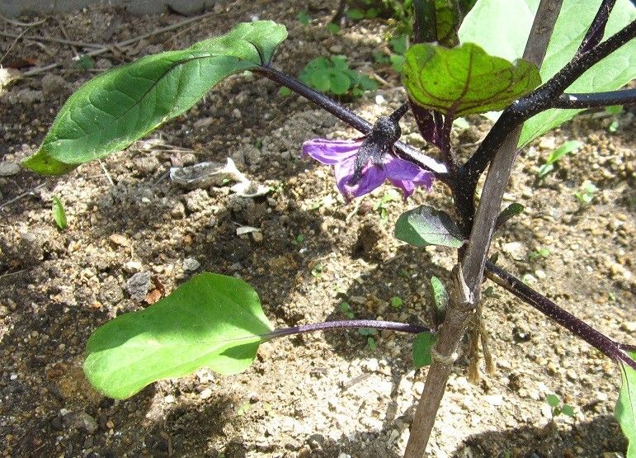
Query: What's the distance from my viewpoint to the purple flower?
Options: 733 mm | 292 mm | 184 mm | 463 mm
Result: 292 mm
Query: Can you tell me whether the purple stem near 353,120 or the purple flower is the bigger object?
Options: the purple flower | the purple stem
Result: the purple stem
Query: which one closer to camera, the purple stem near 353,120 or the young reddish leaf near 464,79?
Options: the purple stem | the young reddish leaf
Result: the young reddish leaf
Query: Give an estimate of the distance between the green leaf near 147,95 and the young reddish leaf near 464,79.
Options: 14 mm | 100 mm | 27 mm | 52 mm
Result: 100 mm
